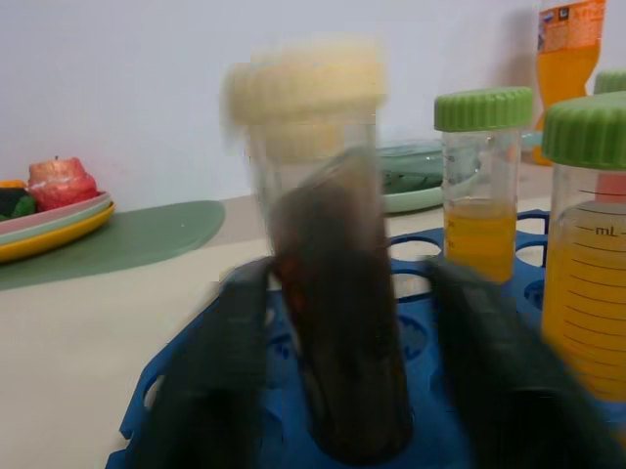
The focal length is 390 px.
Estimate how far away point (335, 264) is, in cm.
8.8
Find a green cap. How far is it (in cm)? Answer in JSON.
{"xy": [492, 107], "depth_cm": 13.2}
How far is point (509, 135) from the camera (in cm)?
13.9
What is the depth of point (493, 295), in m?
0.083
